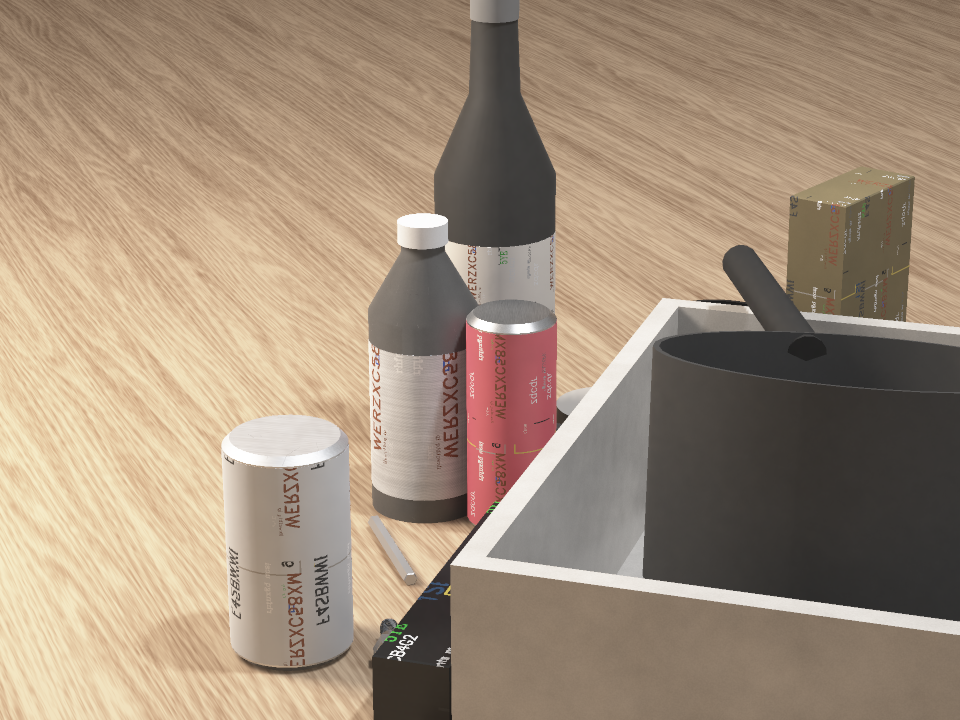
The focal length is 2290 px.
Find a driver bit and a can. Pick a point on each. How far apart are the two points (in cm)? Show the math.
Driver bit: pixel (392, 550), depth ≈ 132.7 cm
Can: pixel (288, 541), depth ≈ 117.4 cm
Offset across the image ≈ 5.1 cm
Depth offset = 132.7 - 117.4 = 15.3 cm
Distance = √(offset across the image² + depth offset²) = √(5.1² + 15.3²) = 16.1 cm
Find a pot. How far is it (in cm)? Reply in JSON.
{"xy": [805, 461], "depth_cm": 102.7}
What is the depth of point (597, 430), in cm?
122.8
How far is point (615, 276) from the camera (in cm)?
182.8
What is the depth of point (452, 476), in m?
1.37
